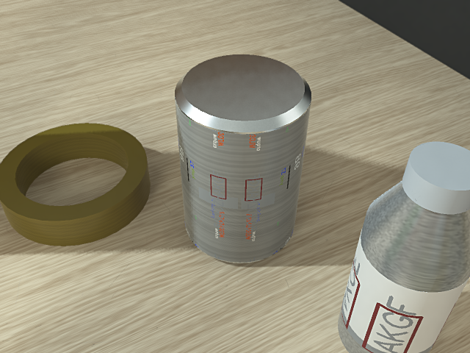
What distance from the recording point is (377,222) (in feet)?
0.73

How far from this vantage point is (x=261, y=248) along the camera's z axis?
311mm

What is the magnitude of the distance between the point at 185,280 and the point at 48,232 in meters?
0.09

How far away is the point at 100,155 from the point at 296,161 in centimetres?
17.8

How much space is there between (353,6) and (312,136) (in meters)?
0.26

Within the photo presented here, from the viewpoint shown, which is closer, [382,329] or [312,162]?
[382,329]

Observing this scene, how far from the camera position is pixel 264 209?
0.29 m

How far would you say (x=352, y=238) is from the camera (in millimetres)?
338

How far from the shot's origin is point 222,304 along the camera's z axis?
0.30 meters

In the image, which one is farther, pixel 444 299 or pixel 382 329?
pixel 382 329

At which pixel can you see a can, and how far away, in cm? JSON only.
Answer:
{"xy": [241, 154], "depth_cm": 25.8}

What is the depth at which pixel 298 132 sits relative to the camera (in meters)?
0.27

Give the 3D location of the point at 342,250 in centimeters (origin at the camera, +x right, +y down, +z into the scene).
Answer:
(7.0, 4.8, 33.1)

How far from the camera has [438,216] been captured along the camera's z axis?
8.05 inches

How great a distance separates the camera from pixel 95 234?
33.1cm

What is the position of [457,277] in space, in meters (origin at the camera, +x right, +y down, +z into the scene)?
(0.094, 0.043, 0.215)

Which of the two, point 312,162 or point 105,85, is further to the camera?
point 105,85

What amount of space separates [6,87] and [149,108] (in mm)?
139
